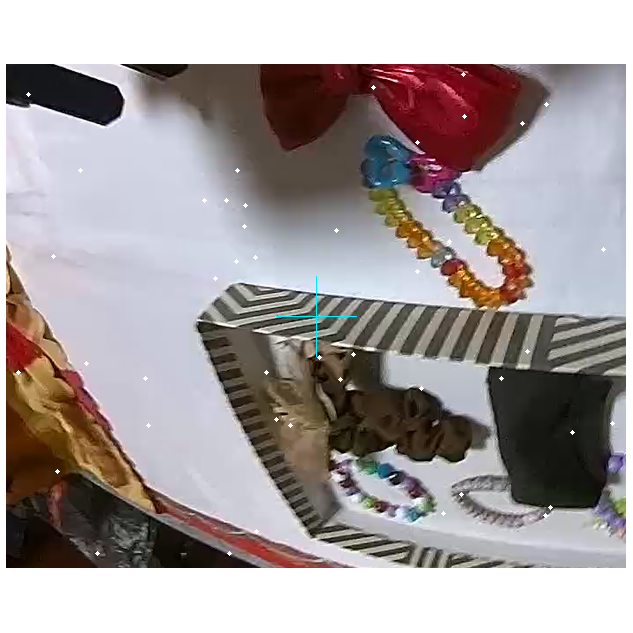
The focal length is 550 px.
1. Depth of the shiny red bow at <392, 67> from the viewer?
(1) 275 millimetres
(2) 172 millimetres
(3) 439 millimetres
(2) 172 millimetres
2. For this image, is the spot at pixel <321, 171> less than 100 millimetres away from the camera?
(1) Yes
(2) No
(2) No
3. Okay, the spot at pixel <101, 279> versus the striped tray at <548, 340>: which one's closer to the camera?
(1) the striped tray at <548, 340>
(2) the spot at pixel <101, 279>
(1) the striped tray at <548, 340>
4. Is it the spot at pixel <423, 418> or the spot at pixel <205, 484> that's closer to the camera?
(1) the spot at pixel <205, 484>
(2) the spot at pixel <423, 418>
(2) the spot at pixel <423, 418>
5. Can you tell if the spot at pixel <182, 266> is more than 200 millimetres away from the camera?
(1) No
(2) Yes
(2) Yes
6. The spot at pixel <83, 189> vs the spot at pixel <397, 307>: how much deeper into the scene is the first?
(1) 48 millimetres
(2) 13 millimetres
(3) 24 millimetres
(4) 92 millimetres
(4) 92 millimetres
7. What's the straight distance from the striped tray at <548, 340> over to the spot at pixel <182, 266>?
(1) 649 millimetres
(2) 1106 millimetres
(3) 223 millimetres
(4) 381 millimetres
(3) 223 millimetres
